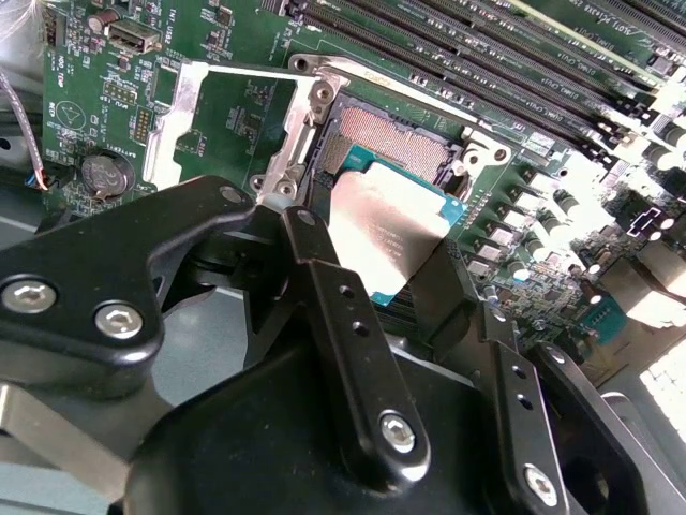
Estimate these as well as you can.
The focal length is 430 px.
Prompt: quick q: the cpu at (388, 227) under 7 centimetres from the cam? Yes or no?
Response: No

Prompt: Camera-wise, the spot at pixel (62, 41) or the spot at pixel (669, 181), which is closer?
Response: The spot at pixel (62, 41)

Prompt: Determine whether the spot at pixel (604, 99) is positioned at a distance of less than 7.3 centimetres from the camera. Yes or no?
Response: No

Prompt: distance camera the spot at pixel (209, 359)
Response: Approximately 19.3 centimetres

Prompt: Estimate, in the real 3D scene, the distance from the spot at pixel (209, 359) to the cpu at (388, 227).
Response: Approximately 10.5 centimetres

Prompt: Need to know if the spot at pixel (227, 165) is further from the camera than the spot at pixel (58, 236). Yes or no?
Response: Yes

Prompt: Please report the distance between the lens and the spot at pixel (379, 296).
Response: Approximately 16.9 centimetres

